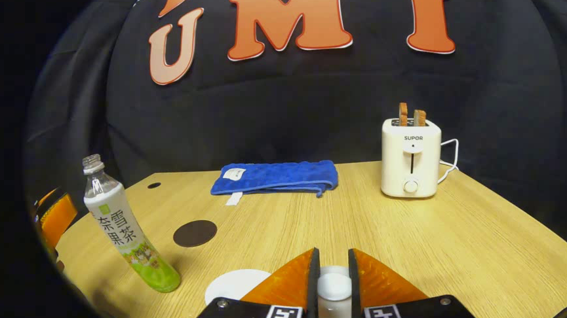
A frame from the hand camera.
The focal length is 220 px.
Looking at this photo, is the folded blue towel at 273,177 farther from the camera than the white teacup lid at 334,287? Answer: yes
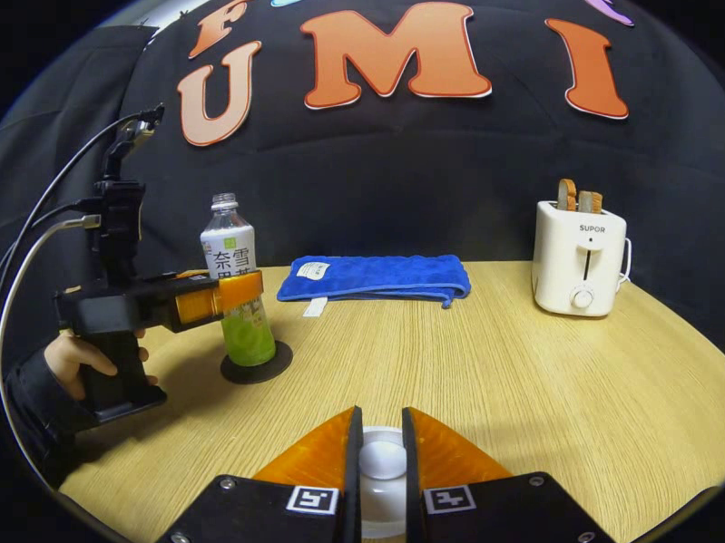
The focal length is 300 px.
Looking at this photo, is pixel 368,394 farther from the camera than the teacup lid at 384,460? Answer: yes
